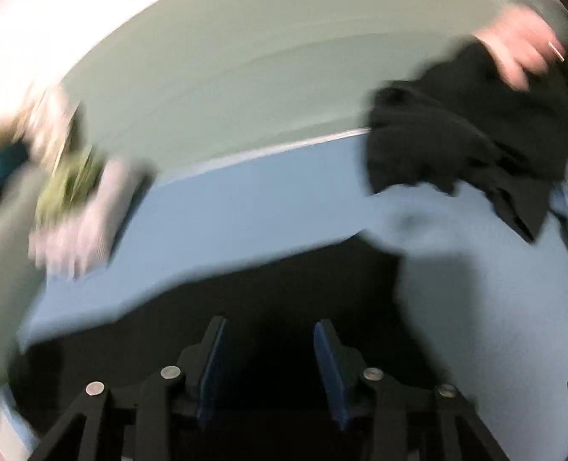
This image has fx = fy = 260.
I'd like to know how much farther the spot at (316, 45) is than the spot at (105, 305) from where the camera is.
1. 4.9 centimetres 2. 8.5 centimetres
2
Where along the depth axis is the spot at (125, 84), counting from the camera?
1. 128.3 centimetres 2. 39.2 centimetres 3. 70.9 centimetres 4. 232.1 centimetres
2
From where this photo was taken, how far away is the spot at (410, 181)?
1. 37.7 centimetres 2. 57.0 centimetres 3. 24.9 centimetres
3
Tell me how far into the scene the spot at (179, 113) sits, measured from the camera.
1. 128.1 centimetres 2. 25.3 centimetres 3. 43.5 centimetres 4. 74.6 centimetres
3
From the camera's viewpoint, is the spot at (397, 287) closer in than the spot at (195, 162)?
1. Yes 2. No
1
